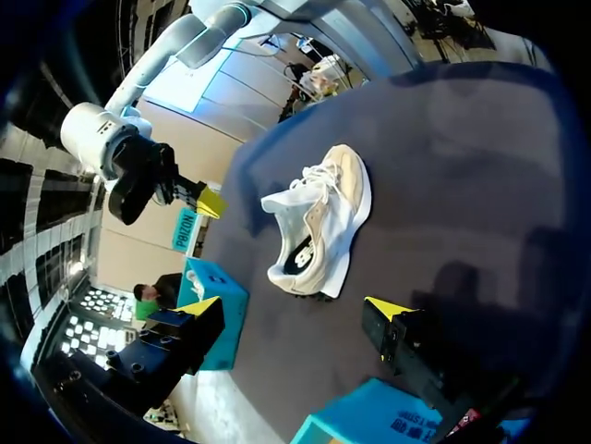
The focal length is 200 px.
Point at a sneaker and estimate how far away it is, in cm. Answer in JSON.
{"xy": [319, 223], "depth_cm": 27.4}
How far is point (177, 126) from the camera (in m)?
1.693
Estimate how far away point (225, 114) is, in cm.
197.1
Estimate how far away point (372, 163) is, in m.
0.341
